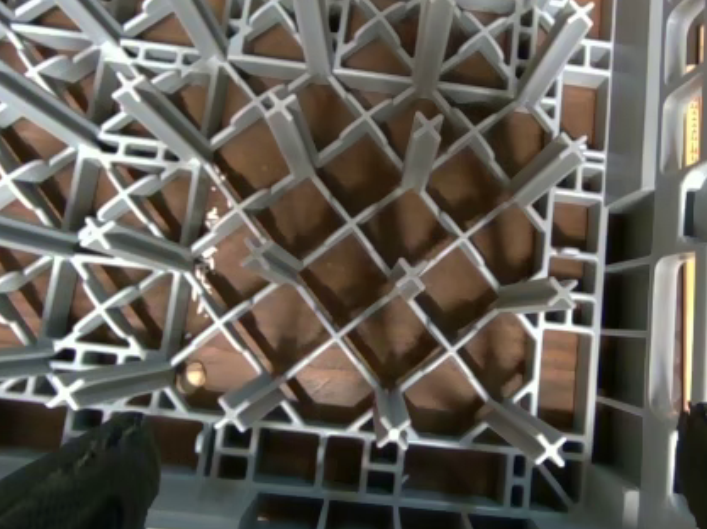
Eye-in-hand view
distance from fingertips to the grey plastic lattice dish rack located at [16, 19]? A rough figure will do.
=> Approximately 0.30 m.
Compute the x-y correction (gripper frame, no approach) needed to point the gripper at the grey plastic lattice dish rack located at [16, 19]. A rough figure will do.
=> 0.19 m to the left, then 0.05 m up.
